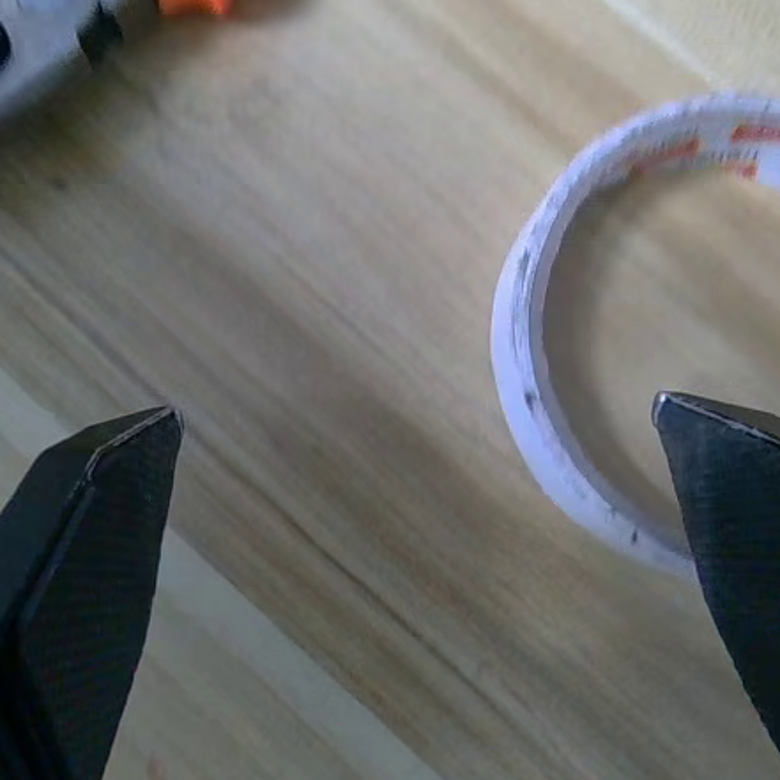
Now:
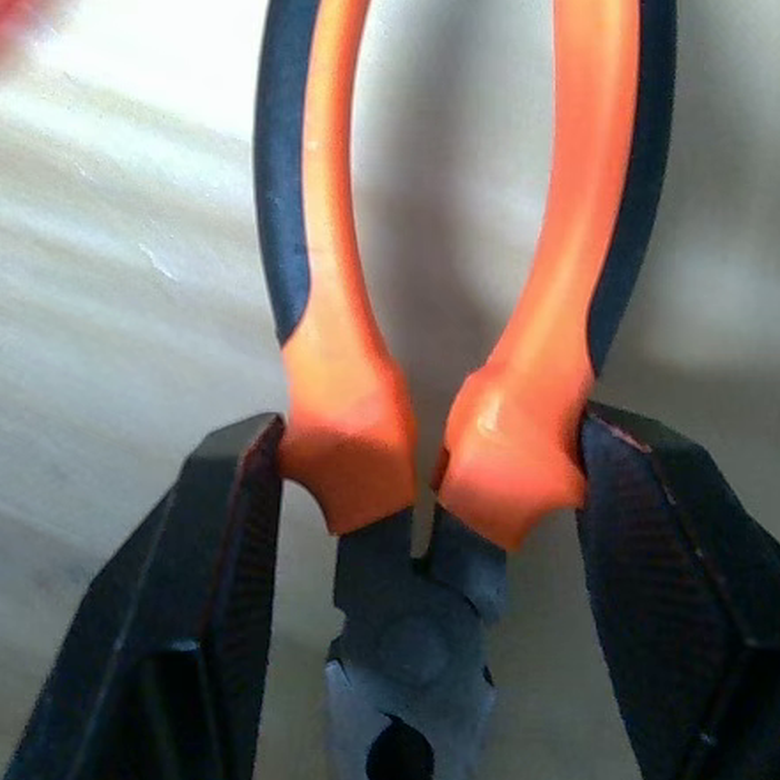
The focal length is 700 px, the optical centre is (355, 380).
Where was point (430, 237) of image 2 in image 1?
out of view
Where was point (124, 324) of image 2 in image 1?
out of view
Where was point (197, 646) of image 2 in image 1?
on the gripper
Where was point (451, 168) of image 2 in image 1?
out of view
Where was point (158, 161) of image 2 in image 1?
out of view
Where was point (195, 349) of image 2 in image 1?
out of view
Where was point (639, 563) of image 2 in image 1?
on the gripper
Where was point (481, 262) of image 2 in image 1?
out of view
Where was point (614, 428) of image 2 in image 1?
on the gripper
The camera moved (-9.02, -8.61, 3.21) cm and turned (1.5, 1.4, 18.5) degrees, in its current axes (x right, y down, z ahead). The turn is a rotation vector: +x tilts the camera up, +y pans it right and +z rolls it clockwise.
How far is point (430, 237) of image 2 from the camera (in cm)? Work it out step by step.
Same point in image 1: out of view, so can't triangulate
Estimated depth ≈ 11.9 cm
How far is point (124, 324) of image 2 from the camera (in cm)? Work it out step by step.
Same point in image 1: out of view, so can't triangulate
Estimated depth ≈ 12.6 cm
